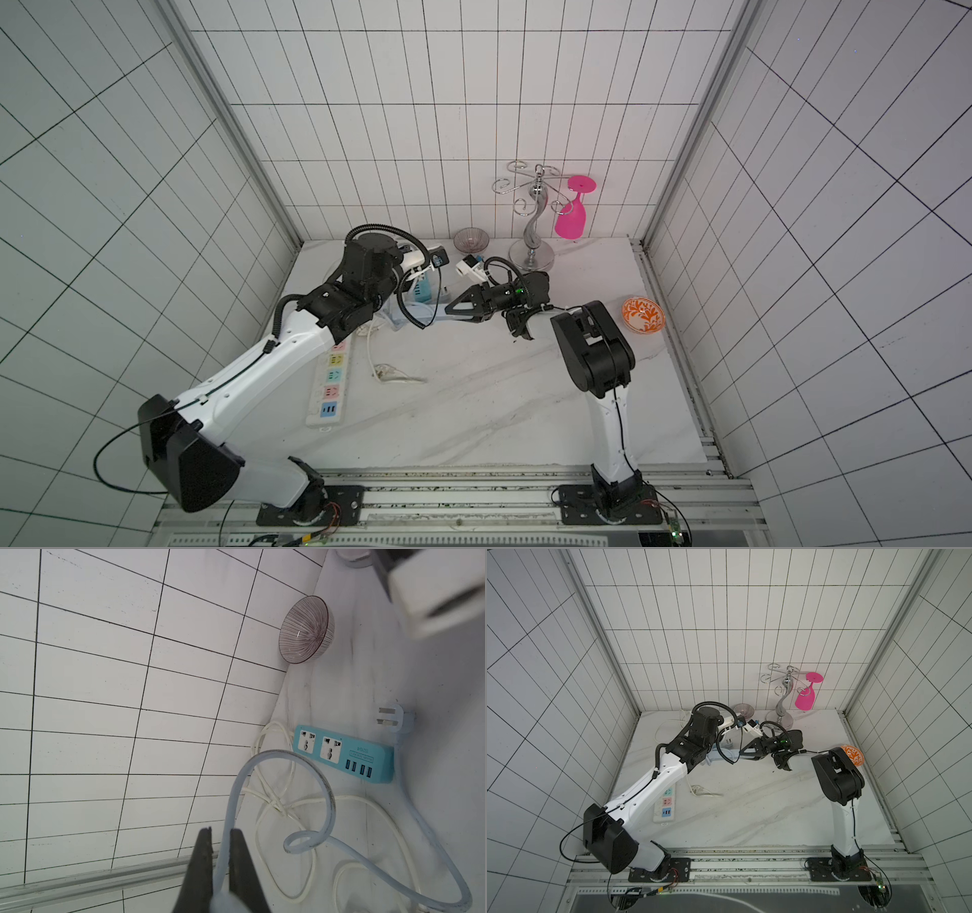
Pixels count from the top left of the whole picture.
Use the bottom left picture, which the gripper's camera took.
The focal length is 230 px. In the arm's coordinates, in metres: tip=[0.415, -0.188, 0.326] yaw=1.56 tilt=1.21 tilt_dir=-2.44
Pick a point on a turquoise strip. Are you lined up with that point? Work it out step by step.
Turquoise strip: pixel (344, 758)
Where the gripper would land if lowered vertically: (477, 807)
Gap right in the image ≈ -0.116 m
Gap up in the image ≈ 0.057 m
Image right, in the arm's axes = (cos(yaw), sin(yaw)) = (cos(1.56), sin(1.56)) = (0.011, 1.000)
Image up, in the arm's axes = (-sin(yaw), cos(yaw)) = (-1.000, 0.011)
Move = gap right × image right + gap up × image up = -0.116 × (0.011, 1.000) + 0.057 × (-1.000, 0.011) = (-0.058, -0.115) m
Target = tip + move = (0.415, -0.188) + (-0.058, -0.115) = (0.357, -0.303) m
Distance to move = √((-0.058)² + (-0.115)²) = 0.129 m
Lined up (within 0.02 m)? 0.129 ≥ 0.02, so no
